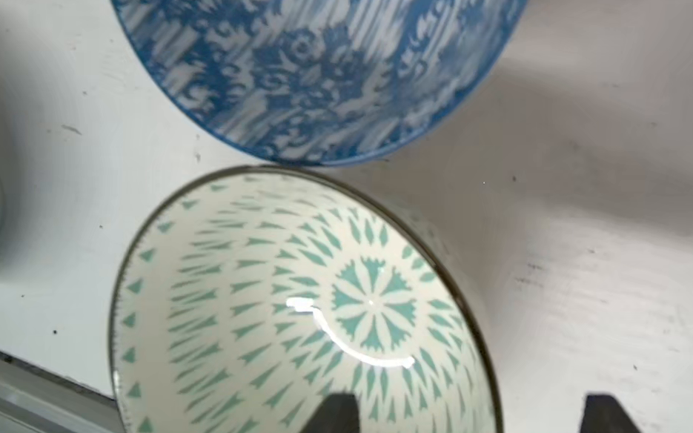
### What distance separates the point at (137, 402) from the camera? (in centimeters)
17 cm

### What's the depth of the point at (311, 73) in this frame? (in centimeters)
16 cm

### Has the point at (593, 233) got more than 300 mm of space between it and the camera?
no

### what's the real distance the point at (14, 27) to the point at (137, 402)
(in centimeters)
17 cm

